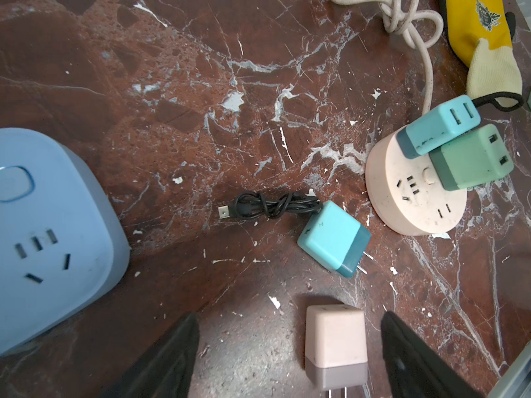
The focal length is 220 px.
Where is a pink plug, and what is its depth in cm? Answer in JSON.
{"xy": [335, 340], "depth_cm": 15.6}
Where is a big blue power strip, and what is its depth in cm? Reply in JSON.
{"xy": [35, 241], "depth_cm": 11.1}
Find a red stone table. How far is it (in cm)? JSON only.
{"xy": [179, 103], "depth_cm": 17.7}
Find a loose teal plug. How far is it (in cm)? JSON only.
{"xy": [333, 237], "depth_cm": 17.0}
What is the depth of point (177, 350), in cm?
7.7
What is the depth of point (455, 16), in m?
0.301
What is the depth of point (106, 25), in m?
0.169
